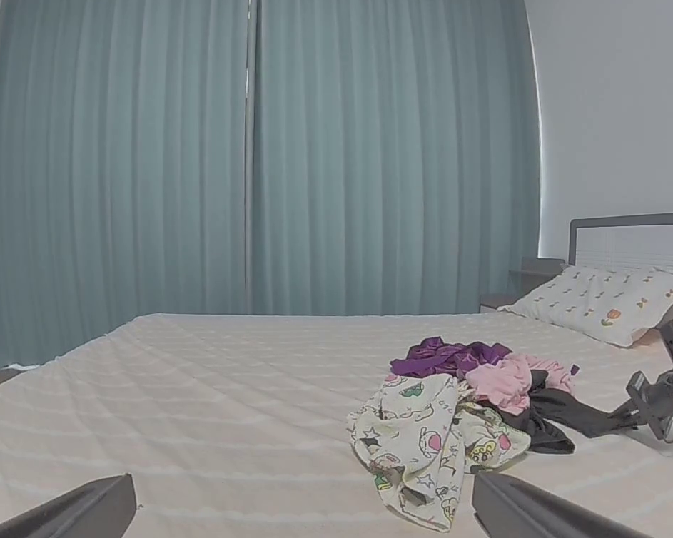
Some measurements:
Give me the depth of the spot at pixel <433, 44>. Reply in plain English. From the viewpoint of this photo, the spot at pixel <433, 44> is 6.2 feet away.
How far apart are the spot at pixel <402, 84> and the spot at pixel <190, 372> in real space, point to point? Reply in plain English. Measured in 3D, the distance from the spot at pixel <402, 84> to the spot at pixel <190, 372> is 5.9 feet.
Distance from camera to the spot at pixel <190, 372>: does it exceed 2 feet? Yes
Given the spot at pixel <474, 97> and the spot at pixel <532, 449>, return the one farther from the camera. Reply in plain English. Of the spot at pixel <474, 97> and the spot at pixel <532, 449>, the more distant from the viewpoint is the spot at pixel <474, 97>.
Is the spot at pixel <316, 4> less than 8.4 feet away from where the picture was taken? Yes
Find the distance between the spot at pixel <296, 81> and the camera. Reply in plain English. By my estimate, the spot at pixel <296, 81> is 6.0 feet from the camera.
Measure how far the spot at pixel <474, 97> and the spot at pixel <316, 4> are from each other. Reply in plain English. The vector from the spot at pixel <474, 97> to the spot at pixel <316, 4> has a length of 3.3 feet.
